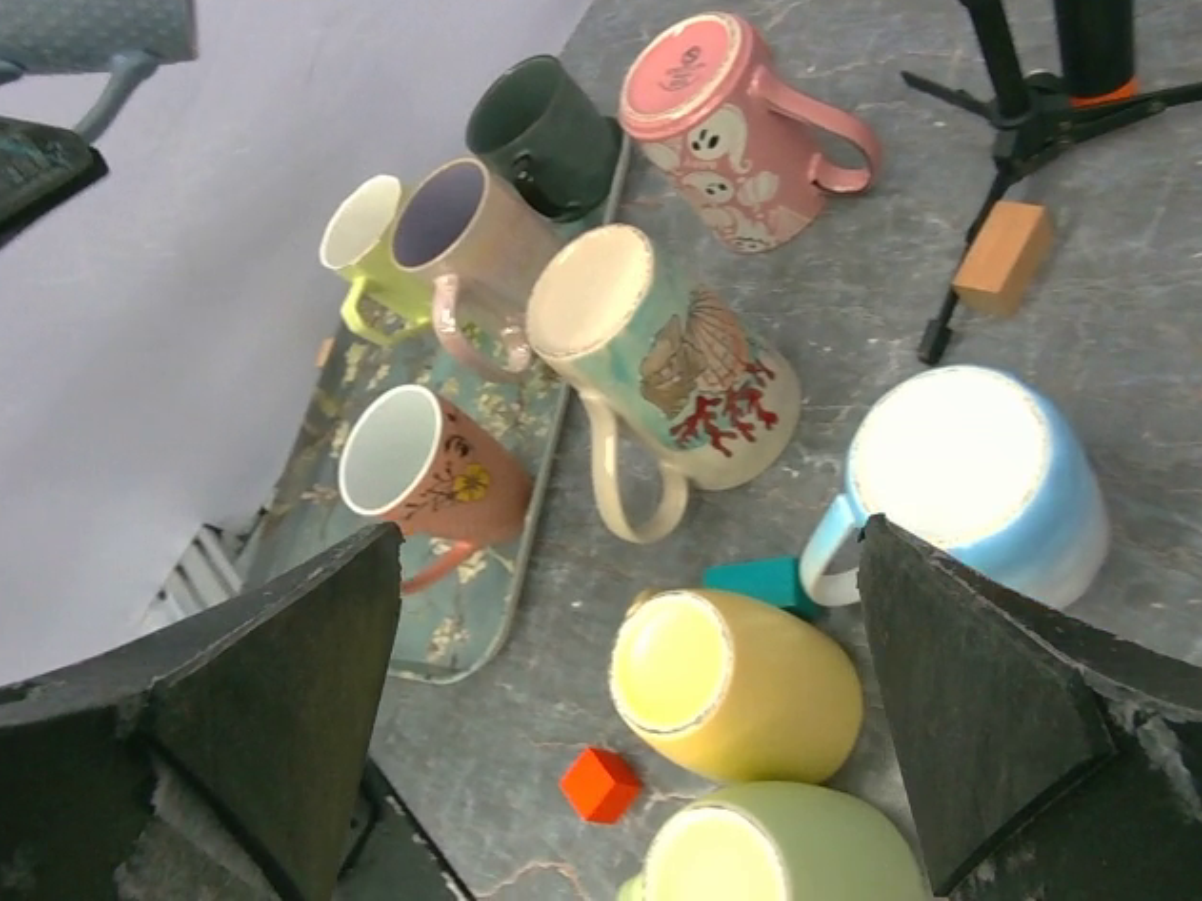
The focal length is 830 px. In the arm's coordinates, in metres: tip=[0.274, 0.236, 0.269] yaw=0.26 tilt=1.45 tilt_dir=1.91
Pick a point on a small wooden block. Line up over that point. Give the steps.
Small wooden block: pixel (599, 781)
Going straight down, the gripper lands at: (978, 756)
Offset right in the image ≈ -0.175 m
Offset up in the image ≈ 0.002 m
Image right, in the arm's axes = (cos(yaw), sin(yaw)) = (cos(0.26), sin(0.26)) = (0.966, 0.257)
Image up, in the arm's axes = (-sin(yaw), cos(yaw)) = (-0.257, 0.966)
Move = offset right × image right + offset up × image up = -0.175 × (0.966, 0.257) + 0.002 × (-0.257, 0.966) = (-0.170, -0.043) m
New position = tip + move = (0.274, 0.236) + (-0.170, -0.043) = (0.104, 0.193) m
Length of the move = √((-0.170)² + (-0.043)²) = 0.175 m
Already lined up (within 0.02 m)? 0.175 ≥ 0.02, so no
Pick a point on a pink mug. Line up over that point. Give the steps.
Pink mug: pixel (711, 115)
Going straight down, the gripper lands at: (978, 756)
Offset right in the image ≈ -0.045 m
Offset up in the image ≈ 0.308 m
Image right, in the arm's axes = (cos(yaw), sin(yaw)) = (cos(0.26), sin(0.26)) = (0.966, 0.257)
Image up, in the arm's axes = (-sin(yaw), cos(yaw)) = (-0.257, 0.966)
Move = offset right × image right + offset up × image up = -0.045 × (0.966, 0.257) + 0.308 × (-0.257, 0.966) = (-0.123, 0.286) m
New position = tip + move = (0.274, 0.236) + (-0.123, 0.286) = (0.151, 0.522) m
Length of the move = √((-0.123)² + 0.286²) = 0.311 m
Already lined up (within 0.02 m)? 0.311 ≥ 0.02, so no
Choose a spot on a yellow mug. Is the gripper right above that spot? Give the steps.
Yellow mug: pixel (734, 686)
Going straight down, the gripper lands at: (978, 756)
Offset right in the image ≈ -0.061 m
Offset up in the image ≈ 0.016 m
Image right, in the arm's axes = (cos(yaw), sin(yaw)) = (cos(0.26), sin(0.26)) = (0.966, 0.257)
Image up, in the arm's axes = (-sin(yaw), cos(yaw)) = (-0.257, 0.966)
Move = offset right × image right + offset up × image up = -0.061 × (0.966, 0.257) + 0.016 × (-0.257, 0.966) = (-0.063, 0.000) m
New position = tip + move = (0.274, 0.236) + (-0.063, 0.000) = (0.211, 0.236) m
Length of the move = √((-0.063)² + 0.000²) = 0.063 m
Lined up (within 0.02 m)? 0.063 ≥ 0.02, so no
